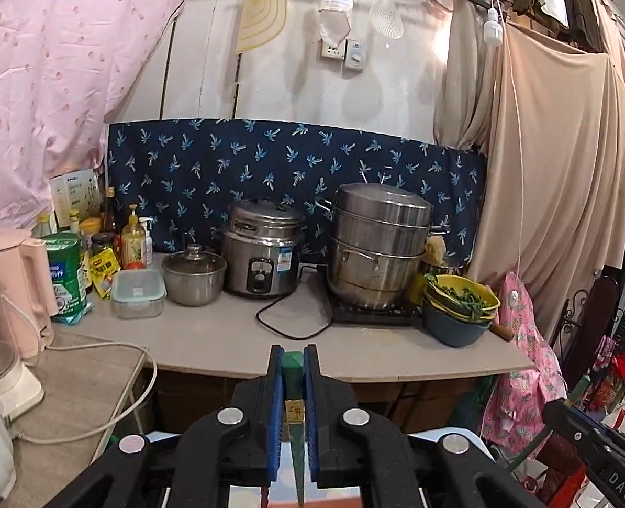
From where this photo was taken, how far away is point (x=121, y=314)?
0.708 meters or so.
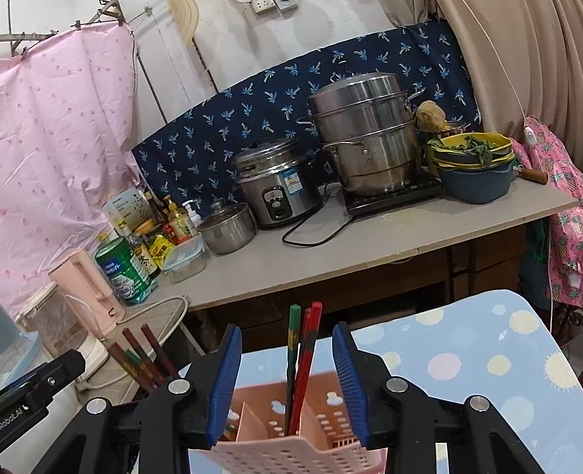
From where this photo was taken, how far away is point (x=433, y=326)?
0.393 meters or so.
